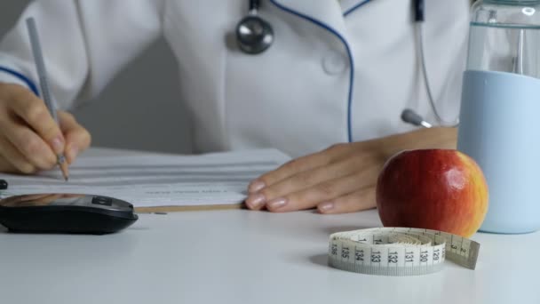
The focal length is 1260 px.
(1) What's the actual width across the pencil, in centimeters?
Solution: 0.7 centimeters
(2) Determine the physical width of the stethoscope chest piece.
A. 2.2 centimeters B. 7.6 centimeters C. 4.0 centimeters
Solution: C
(3) What's the red apple's width?
A. 0.9 centimeters B. 3.8 centimeters C. 1.9 centimeters D. 7.9 centimeters
Solution: D
